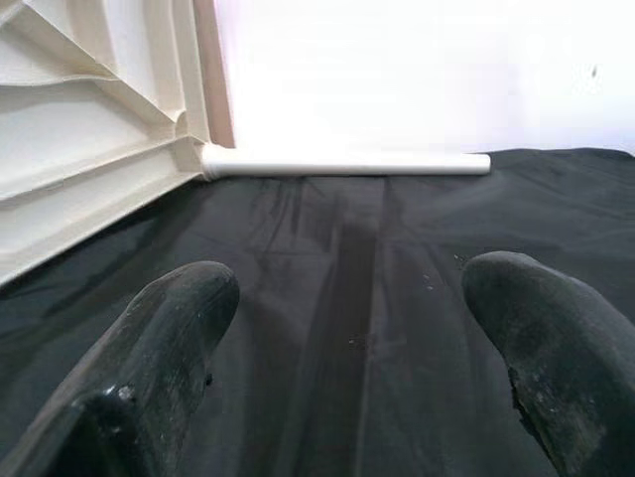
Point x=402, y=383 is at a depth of 6.6 inches.
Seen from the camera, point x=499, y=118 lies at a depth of 22.0 inches.
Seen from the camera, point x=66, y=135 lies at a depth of 12.4 inches.
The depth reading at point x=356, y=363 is 7.1 inches.
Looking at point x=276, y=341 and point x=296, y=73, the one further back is point x=296, y=73.
